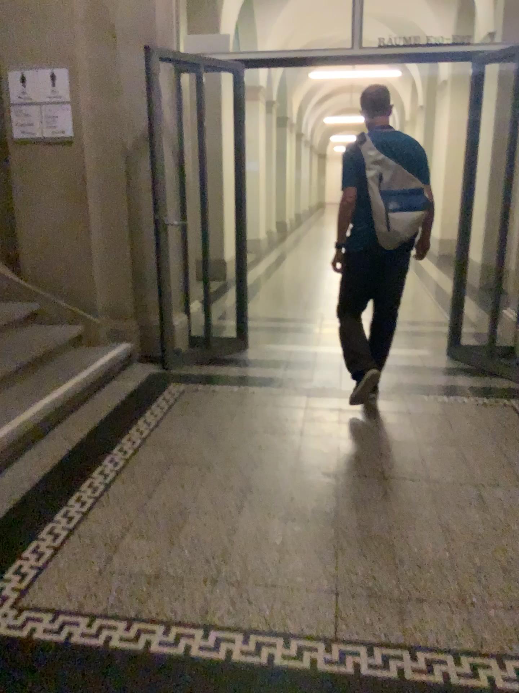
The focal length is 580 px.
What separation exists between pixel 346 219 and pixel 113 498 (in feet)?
6.29

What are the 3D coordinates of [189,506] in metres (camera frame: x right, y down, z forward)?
(-0.28, 0.68, 2.38)

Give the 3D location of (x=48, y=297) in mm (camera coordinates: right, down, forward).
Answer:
(-1506, -295, 4172)

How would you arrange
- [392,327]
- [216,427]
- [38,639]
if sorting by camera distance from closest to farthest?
[38,639]
[216,427]
[392,327]

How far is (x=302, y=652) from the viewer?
163 centimetres

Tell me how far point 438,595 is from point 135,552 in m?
1.04

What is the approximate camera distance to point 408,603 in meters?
1.83

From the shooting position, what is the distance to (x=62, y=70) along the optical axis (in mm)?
3832

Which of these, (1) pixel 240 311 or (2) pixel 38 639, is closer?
(2) pixel 38 639

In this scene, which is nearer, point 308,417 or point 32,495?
point 32,495

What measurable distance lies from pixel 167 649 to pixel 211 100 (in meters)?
3.82

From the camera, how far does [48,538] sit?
7.09 feet

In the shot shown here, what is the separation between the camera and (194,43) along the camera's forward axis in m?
4.47

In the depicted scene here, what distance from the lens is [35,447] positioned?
2922 mm

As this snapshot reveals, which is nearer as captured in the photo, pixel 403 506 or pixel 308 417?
pixel 403 506

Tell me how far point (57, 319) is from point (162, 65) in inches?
76.7

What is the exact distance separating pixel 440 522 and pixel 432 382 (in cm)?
171

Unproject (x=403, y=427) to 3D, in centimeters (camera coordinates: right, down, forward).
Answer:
(78, 48, 314)

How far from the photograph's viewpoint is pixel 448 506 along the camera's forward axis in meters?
2.37

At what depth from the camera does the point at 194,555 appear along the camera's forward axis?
2.06m

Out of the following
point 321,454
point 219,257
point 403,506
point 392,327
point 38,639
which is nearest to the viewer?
point 38,639

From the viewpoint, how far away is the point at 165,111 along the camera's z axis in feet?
13.8

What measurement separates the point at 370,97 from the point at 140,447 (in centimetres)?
221
